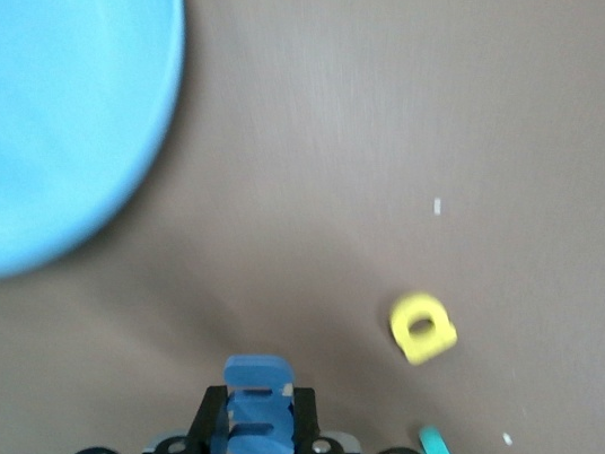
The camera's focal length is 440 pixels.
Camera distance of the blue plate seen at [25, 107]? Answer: roughly 18.2 cm
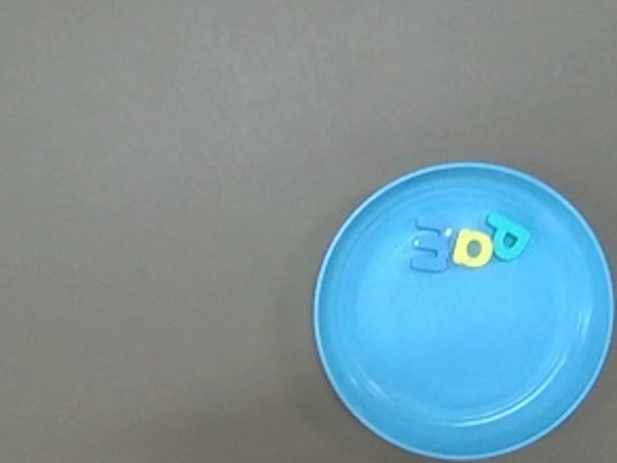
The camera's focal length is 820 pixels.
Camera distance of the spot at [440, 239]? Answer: roughly 55.3 cm
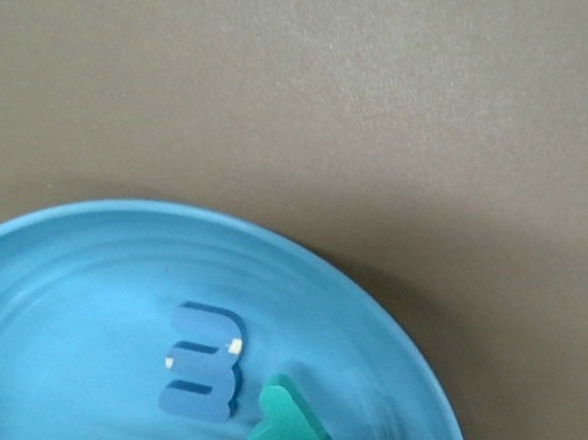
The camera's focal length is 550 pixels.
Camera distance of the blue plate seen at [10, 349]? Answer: roughly 18.2 cm
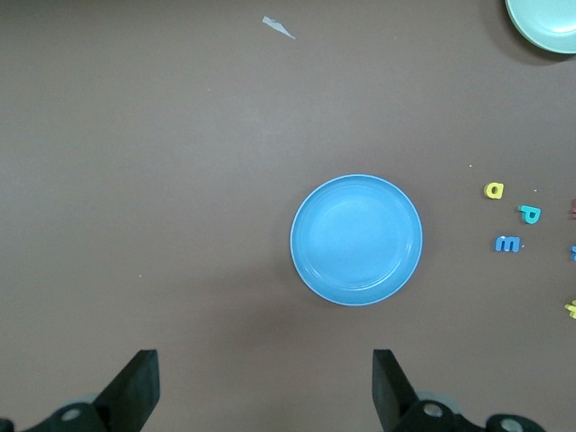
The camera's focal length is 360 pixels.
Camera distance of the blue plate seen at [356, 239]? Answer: roughly 55.5 cm
